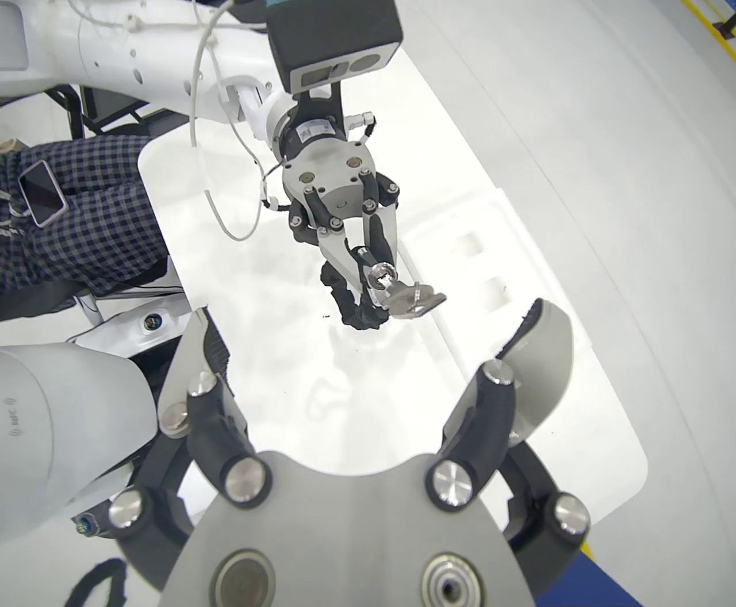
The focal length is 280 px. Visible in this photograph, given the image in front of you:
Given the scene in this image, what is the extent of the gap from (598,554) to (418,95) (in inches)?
67.25

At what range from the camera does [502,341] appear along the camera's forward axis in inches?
17.46

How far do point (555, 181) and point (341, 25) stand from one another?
55.53 inches

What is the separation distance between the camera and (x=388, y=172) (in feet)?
1.70

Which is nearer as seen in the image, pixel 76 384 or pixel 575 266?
pixel 76 384

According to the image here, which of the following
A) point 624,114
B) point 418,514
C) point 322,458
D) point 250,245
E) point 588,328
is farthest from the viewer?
point 624,114

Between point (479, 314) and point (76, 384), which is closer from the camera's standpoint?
point (76, 384)

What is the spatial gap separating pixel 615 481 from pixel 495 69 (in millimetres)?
1659

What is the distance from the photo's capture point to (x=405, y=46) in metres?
1.28

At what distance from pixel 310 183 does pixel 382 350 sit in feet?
1.08

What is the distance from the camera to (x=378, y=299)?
6.99 inches

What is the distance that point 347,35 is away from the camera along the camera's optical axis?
133 mm

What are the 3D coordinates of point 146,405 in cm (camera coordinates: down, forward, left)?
(18.7, 43.1, 34.4)

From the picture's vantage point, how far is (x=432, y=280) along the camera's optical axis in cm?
45.1

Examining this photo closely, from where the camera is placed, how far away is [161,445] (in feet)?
0.24

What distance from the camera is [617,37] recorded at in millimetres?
1301

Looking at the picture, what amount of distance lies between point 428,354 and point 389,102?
49.7 centimetres

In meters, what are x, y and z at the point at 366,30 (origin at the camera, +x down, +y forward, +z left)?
(-0.134, 0.133, -0.004)

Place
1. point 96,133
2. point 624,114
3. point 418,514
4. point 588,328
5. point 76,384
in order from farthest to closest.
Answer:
point 624,114 > point 588,328 > point 96,133 > point 76,384 > point 418,514

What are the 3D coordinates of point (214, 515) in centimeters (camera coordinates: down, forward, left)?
(4.6, 5.3, 2.9)

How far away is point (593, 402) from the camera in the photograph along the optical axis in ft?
1.50

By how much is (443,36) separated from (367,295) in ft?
5.71

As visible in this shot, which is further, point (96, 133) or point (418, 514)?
point (96, 133)
